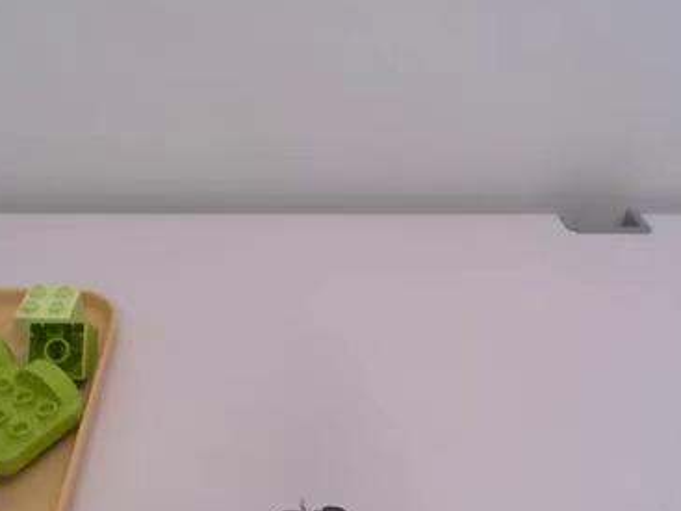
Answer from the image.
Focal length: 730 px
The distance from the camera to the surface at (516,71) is 22 in.
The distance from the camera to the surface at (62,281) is 19 in.
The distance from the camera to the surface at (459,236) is 22 in.
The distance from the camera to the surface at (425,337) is 17 in.
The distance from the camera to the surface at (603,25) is 22 in.
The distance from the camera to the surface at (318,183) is 23 in.
